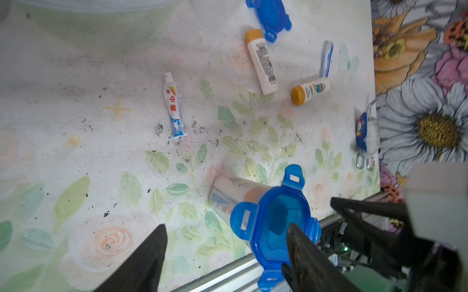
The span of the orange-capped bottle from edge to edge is 3.6 centimetres.
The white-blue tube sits 25.4 centimetres from the camera.
